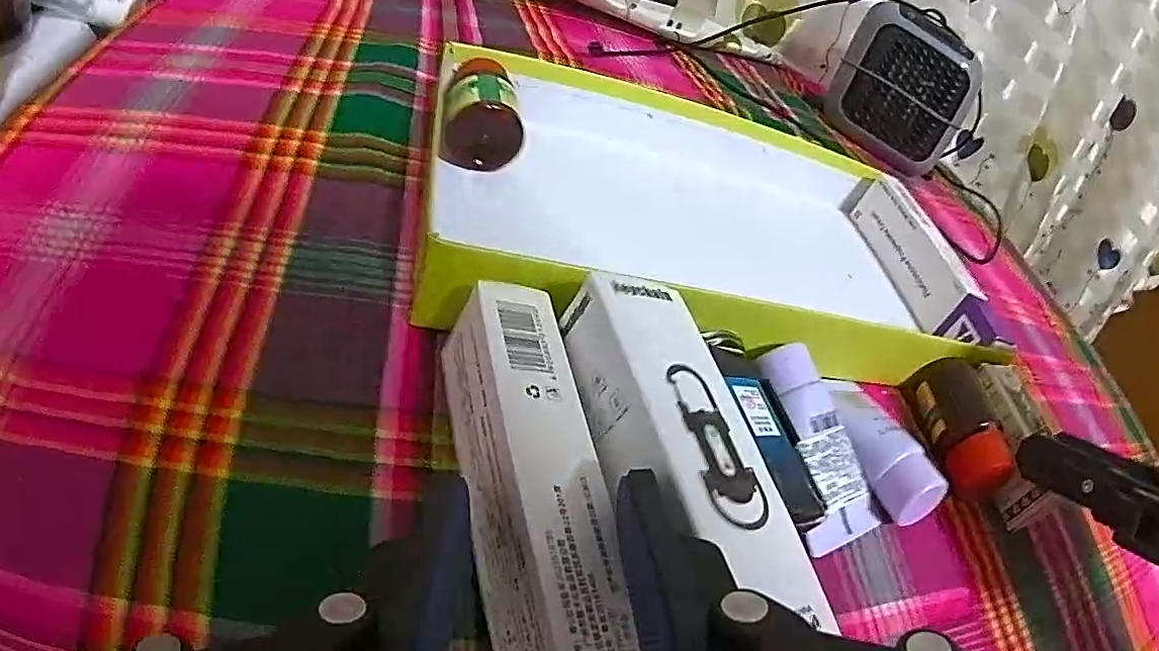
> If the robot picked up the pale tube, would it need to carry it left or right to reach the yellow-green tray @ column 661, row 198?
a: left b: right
a
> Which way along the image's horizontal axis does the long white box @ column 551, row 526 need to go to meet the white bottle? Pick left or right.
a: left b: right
b
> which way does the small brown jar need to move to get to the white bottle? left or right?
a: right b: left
a
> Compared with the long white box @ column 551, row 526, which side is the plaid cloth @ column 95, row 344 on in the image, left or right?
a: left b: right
a
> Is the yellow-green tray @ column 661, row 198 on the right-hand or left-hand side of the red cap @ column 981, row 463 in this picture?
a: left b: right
a
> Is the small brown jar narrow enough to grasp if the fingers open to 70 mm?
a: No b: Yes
b
